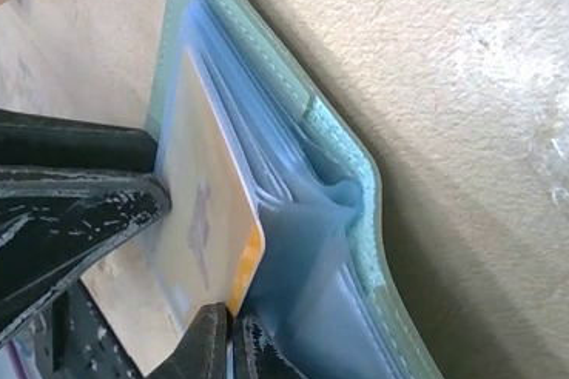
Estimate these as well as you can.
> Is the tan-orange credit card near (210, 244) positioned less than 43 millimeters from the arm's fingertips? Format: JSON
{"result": true}
